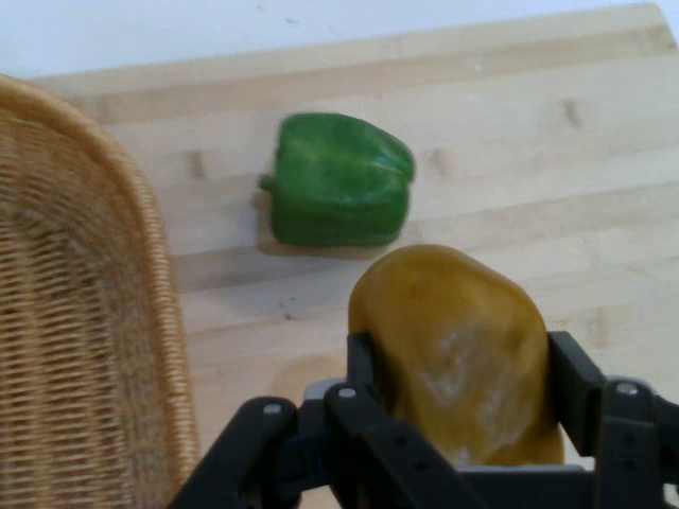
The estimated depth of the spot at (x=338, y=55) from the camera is forty-six centimetres.
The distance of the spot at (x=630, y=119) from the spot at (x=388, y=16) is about eighteen centimetres.
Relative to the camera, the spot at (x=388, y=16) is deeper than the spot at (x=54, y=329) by eleven centimetres.
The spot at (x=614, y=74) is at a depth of forty-six centimetres.
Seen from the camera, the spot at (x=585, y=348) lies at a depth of thirty-nine centimetres.
